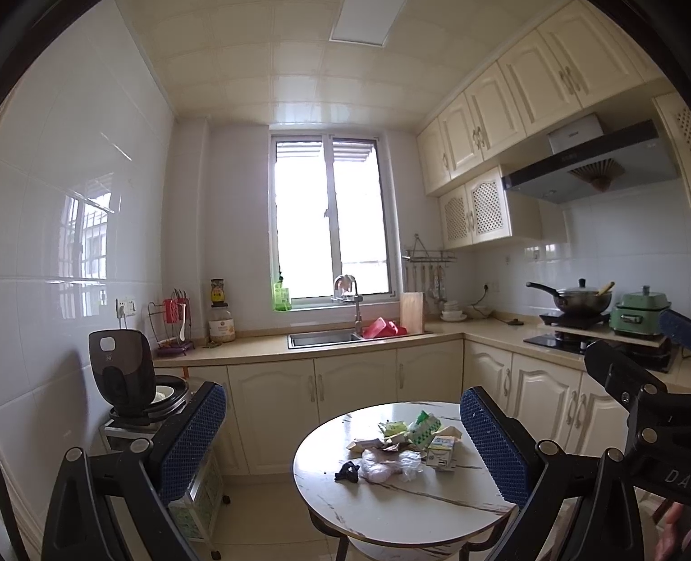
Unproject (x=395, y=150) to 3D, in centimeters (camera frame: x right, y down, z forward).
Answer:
(40.4, -106.5, 213.6)

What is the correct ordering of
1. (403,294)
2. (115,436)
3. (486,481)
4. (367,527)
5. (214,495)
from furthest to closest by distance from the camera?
(403,294) → (214,495) → (115,436) → (486,481) → (367,527)

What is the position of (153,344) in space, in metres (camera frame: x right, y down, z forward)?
(-1.022, 0.316, 1.236)

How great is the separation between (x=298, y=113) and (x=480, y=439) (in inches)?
88.04

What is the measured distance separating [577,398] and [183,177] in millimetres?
2410

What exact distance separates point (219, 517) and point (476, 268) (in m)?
2.487

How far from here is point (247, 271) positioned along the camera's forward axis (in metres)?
1.808

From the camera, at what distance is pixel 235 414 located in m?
1.224

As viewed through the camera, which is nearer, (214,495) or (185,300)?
(214,495)

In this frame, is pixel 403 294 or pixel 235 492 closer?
pixel 235 492

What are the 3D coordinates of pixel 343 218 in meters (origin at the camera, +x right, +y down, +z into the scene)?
(-0.013, -0.469, 2.132)

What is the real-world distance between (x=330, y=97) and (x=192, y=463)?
208.9cm

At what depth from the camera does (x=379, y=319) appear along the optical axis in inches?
68.87

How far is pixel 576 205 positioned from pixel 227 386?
211.8 cm

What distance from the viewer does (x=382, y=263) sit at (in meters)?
2.176

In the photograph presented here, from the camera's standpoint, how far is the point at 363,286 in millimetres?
2126

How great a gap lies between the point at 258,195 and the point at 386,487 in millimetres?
1875

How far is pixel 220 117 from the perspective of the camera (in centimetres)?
172.4

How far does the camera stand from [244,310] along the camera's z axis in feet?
5.834

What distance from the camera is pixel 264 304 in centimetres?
181.6

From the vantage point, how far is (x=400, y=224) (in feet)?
6.852

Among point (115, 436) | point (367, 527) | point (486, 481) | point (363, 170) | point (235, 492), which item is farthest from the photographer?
point (363, 170)
